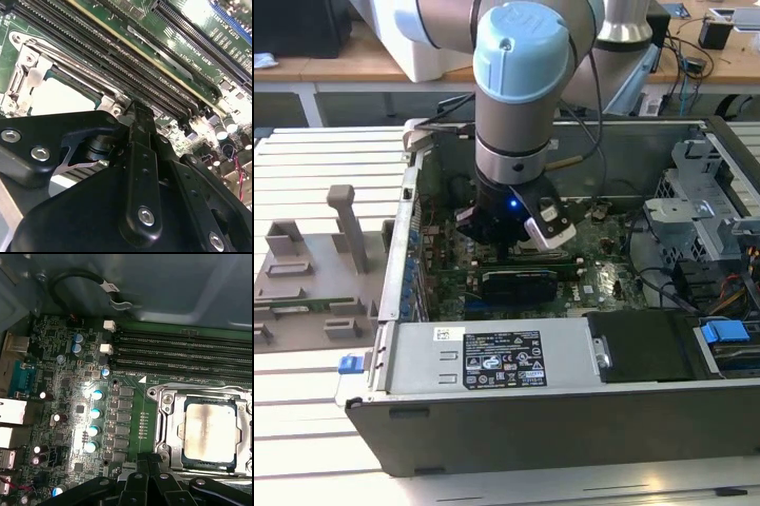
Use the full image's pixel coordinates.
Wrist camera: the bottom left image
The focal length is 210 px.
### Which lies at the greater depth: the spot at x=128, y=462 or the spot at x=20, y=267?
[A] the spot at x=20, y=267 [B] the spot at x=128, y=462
B

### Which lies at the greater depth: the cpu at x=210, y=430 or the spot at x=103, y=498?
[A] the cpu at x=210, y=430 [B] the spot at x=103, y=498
A

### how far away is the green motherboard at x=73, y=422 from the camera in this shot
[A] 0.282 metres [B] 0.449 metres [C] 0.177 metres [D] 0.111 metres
C

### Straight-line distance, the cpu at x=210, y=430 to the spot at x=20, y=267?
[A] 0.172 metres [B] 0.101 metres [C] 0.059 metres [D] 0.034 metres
A

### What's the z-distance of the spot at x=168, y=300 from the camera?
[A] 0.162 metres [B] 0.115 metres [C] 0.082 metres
A

